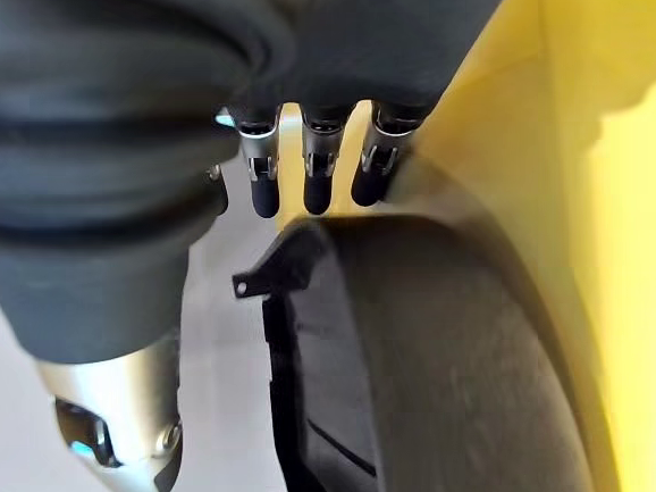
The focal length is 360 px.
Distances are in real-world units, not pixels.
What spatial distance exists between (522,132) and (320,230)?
2.40 inches

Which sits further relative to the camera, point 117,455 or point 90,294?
point 117,455

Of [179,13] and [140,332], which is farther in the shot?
[140,332]

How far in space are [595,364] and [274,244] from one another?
0.363 feet

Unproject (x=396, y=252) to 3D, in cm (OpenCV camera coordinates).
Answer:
(1.9, 0.2, 9.9)

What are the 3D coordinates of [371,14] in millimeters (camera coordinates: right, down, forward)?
(7, -40, 65)

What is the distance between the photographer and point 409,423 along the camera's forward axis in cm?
7.7

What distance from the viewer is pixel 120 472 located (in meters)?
0.095

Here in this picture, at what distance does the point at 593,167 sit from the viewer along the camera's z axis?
0.296 ft

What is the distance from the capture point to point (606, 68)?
3.52 inches

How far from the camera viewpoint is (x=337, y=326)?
19.3 centimetres

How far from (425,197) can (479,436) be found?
0.082 meters

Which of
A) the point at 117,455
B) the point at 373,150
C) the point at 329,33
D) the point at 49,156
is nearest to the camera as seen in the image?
the point at 49,156

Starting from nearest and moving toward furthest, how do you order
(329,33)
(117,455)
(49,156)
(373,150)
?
(49,156) < (329,33) < (117,455) < (373,150)

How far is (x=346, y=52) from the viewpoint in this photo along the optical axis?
73 millimetres

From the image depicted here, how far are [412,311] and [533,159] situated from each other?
0.053 metres

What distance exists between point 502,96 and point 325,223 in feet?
0.208

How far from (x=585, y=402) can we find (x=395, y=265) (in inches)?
2.29

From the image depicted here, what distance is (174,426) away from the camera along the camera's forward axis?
0.099 m

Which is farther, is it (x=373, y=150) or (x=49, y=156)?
(x=373, y=150)

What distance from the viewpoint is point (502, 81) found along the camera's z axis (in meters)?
0.113

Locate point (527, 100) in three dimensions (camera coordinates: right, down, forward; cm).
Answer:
(5.4, -3.9, 10.4)

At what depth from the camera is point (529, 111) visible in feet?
0.337
